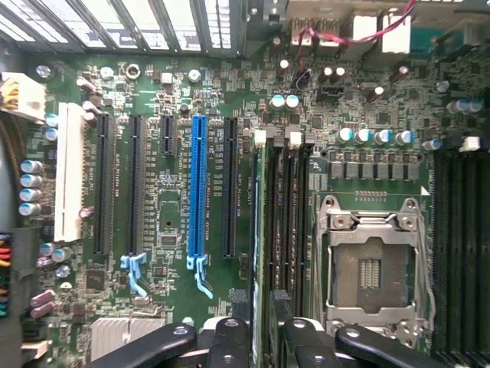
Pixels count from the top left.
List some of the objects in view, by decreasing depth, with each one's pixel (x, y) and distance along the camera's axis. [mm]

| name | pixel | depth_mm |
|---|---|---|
| green computer motherboard | [359, 141] | 203 |
| silver metal heatsink | [108, 335] | 190 |

